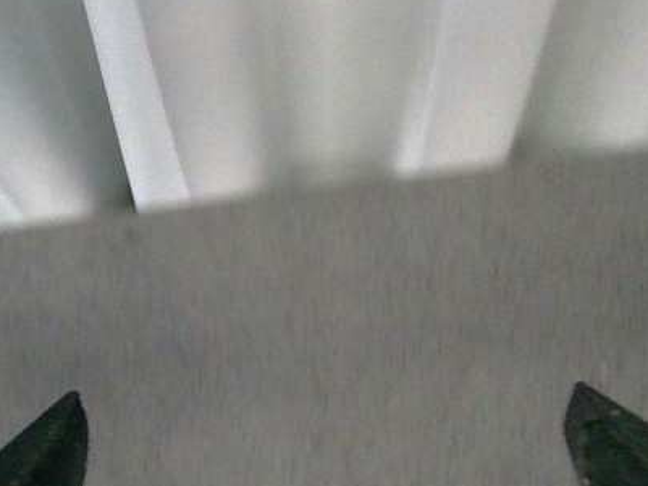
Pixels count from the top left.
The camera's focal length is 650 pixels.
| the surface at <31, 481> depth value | 0.07 metres |
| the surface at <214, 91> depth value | 0.41 metres |
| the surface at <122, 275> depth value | 0.46 metres |
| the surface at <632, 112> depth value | 0.49 metres |
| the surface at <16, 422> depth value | 0.38 metres |
